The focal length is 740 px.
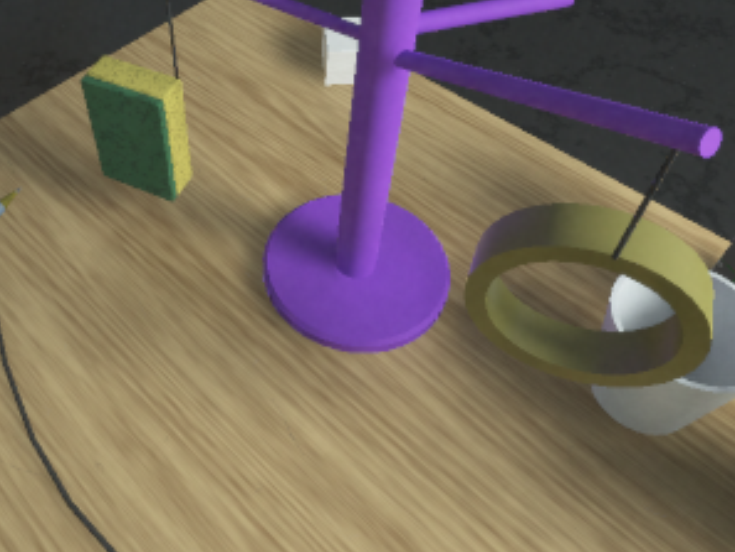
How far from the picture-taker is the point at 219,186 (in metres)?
0.566

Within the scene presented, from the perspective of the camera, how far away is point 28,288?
1.624ft

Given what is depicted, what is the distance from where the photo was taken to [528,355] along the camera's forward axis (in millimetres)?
384

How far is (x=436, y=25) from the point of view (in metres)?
0.364

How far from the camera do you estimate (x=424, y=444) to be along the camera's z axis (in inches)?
18.61

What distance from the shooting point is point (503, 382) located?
1.647 feet

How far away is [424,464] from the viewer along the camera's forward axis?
18.35 inches

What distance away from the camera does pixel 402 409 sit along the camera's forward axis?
0.483m

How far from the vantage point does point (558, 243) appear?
1.047 feet
